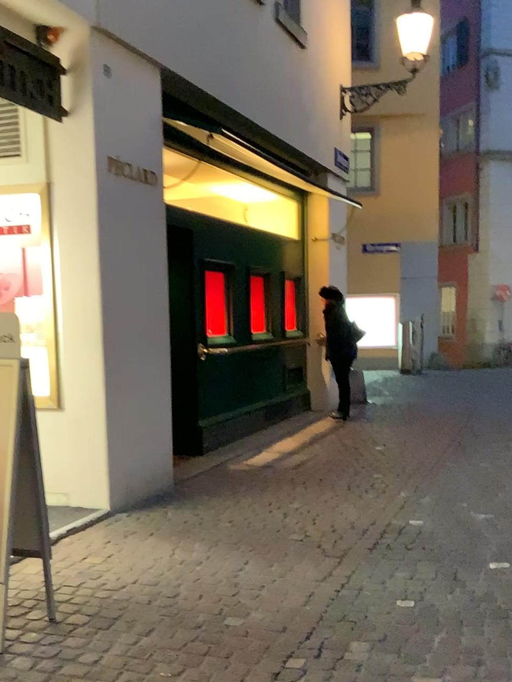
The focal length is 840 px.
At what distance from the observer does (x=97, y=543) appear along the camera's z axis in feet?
15.1

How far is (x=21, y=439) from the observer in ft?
11.5

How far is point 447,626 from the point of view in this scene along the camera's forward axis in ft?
10.9

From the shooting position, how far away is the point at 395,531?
4.78m

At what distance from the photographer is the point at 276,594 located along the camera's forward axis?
12.6 ft

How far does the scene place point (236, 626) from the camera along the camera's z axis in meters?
3.46

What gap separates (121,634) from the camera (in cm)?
337

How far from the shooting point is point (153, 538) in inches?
185
